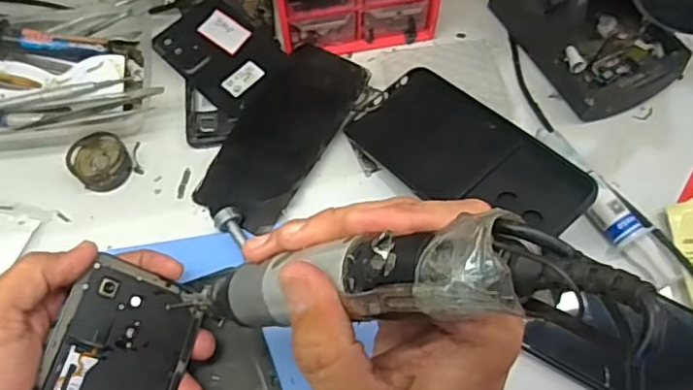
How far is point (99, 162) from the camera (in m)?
0.418
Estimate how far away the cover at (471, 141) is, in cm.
40.2
